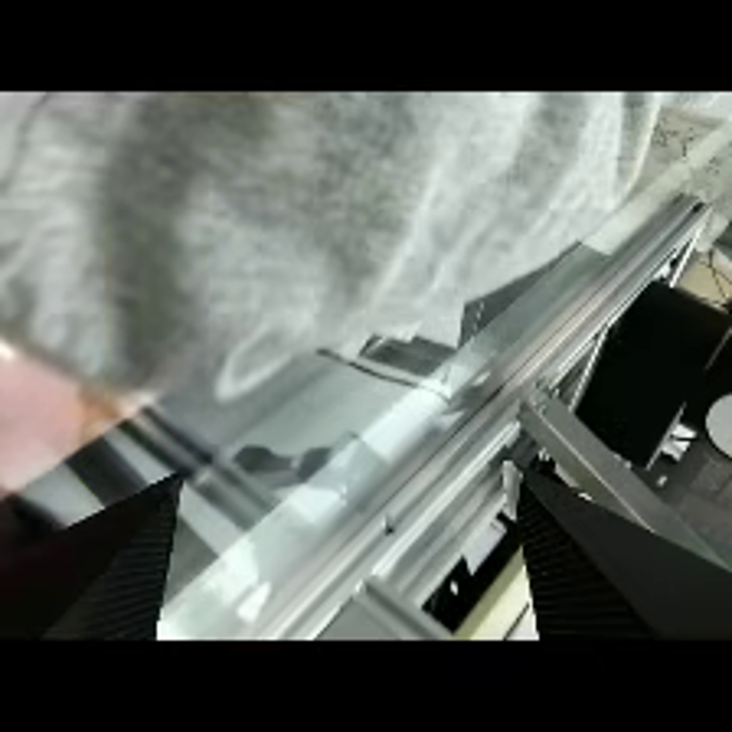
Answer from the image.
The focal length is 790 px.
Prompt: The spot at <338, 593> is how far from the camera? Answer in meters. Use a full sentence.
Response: In camera coordinates, the spot at <338, 593> has a depth of 0.385 m.

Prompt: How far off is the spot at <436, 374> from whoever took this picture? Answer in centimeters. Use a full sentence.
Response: Relative to the camera, the spot at <436, 374> sits at a depth of 38.0 cm.

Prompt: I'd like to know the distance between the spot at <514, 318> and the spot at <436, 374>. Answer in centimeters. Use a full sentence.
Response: The distance from the spot at <514, 318> to the spot at <436, 374> is 9.2 cm.

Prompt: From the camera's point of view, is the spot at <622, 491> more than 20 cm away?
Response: yes

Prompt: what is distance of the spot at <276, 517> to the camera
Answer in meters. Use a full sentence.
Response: The distance between the lens and the spot at <276, 517> is 0.308 m.

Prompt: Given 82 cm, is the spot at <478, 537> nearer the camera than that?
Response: yes

